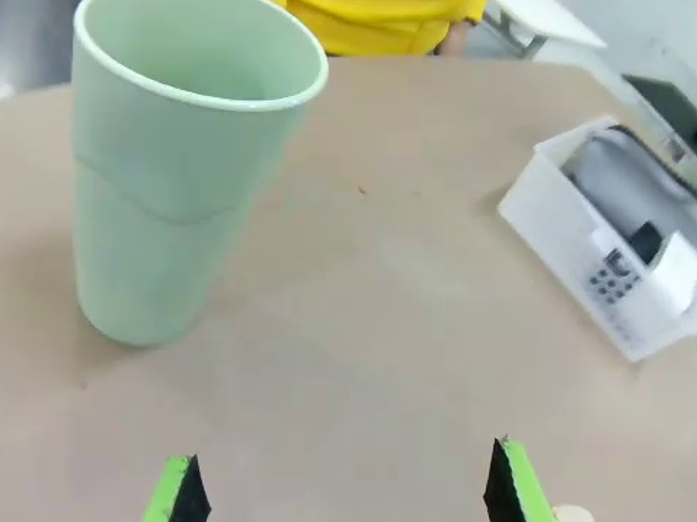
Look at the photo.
Depth estimate for the cup @ (x=184, y=163), please. In cm, please. -> Approximately 15.2cm
Depth estimate for the spot at (x=662, y=445), please. In cm, please. -> Approximately 39.3cm
Depth estimate for the spot at (x=632, y=35), please. In cm, please. -> Approximately 291.0cm
Depth estimate for the spot at (x=176, y=368), please. In cm, please. -> Approximately 25.7cm
Depth estimate for the spot at (x=649, y=276), please. In cm, please. -> Approximately 39.3cm
